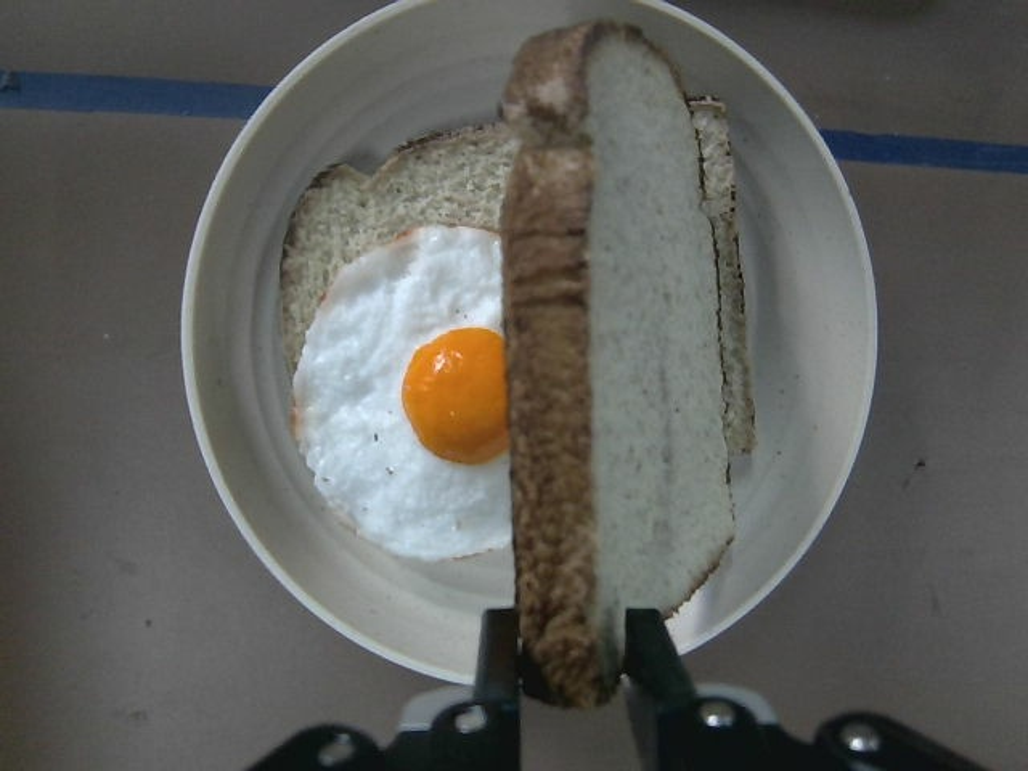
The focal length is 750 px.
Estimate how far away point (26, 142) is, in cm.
20.5
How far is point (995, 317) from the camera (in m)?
0.266
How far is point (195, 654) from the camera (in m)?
0.222
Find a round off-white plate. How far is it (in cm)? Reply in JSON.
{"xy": [420, 68], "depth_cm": 20.5}
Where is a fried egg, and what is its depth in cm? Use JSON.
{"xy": [402, 373], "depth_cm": 19.9}
